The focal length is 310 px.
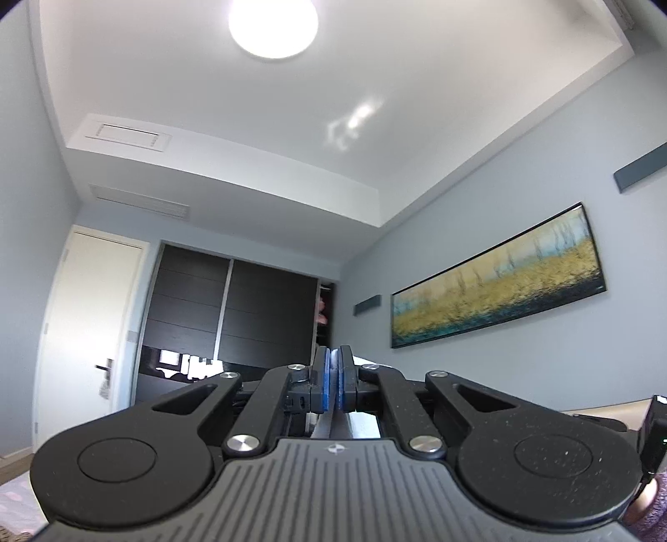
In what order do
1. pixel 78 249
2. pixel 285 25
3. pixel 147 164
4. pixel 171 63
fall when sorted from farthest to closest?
1. pixel 78 249
2. pixel 147 164
3. pixel 171 63
4. pixel 285 25

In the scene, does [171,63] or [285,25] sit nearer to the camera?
[285,25]

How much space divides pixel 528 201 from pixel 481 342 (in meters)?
0.73

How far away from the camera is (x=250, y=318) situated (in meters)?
2.75

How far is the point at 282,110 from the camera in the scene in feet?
5.95

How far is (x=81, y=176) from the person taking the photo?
1.86 metres

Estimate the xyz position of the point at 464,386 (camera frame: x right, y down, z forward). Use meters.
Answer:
(0.039, 0.033, 0.085)

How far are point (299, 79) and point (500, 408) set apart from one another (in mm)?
1951

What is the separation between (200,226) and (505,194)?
2.50m

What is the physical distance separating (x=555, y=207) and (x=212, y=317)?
2.64 meters

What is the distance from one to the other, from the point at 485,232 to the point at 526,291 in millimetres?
447

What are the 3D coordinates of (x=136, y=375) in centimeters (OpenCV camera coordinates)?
(-167.3, 81.1, 214.4)

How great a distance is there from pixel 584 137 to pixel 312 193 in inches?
73.81

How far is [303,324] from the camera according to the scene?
9.708ft

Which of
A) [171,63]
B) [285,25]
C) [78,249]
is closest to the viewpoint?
[285,25]

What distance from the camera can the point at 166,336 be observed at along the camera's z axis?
237.3 centimetres

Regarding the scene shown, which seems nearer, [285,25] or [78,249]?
[285,25]

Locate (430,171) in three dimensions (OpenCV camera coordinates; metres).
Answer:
(0.645, -0.726, 1.956)

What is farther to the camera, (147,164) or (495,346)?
(147,164)

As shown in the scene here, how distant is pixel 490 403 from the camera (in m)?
0.07

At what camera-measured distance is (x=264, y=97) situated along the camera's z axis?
170.3 centimetres

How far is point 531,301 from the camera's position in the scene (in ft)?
3.84

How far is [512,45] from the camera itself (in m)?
1.08
